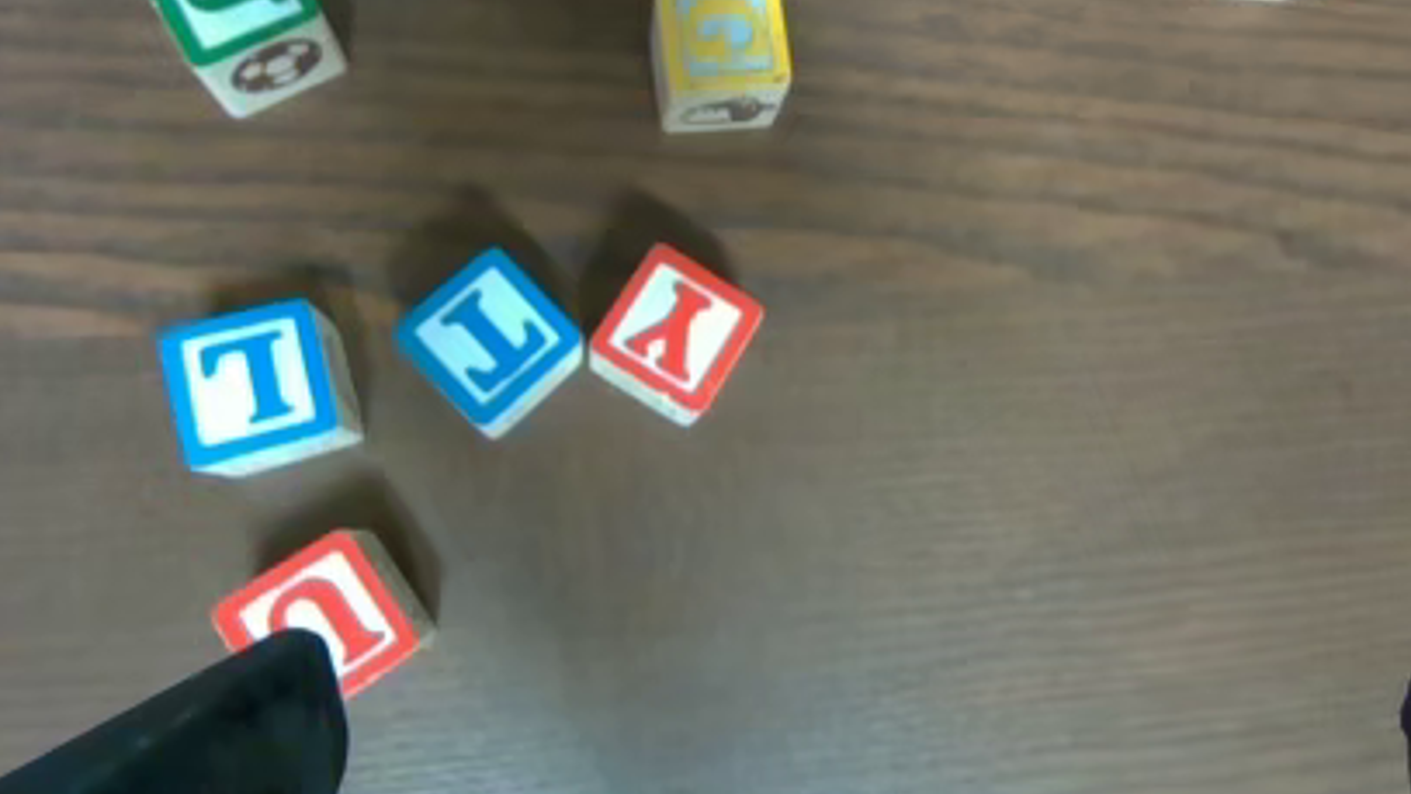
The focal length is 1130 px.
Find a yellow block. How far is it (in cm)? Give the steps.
Pixel: (722, 22)
Endpoints: (661, 38), (785, 30)
Size in the image = sqrt((785 - 661)**2 + (38 - 30)**2) = 124 px
True size ~ 3.0 cm
Depth = focal length * true size / size in the image = 1130 * 3.0 / 124 = 27.3 cm
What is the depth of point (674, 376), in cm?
25.5
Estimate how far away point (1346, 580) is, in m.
0.318
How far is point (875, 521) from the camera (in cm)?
29.0
